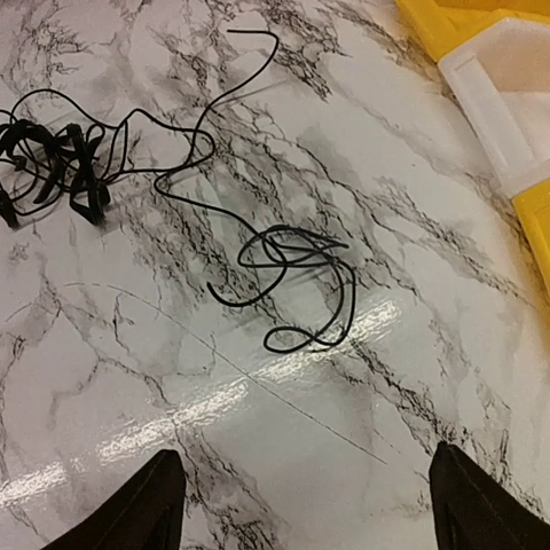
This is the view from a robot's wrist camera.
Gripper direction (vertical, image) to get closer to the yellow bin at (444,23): up.
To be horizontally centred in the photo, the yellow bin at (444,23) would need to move left.
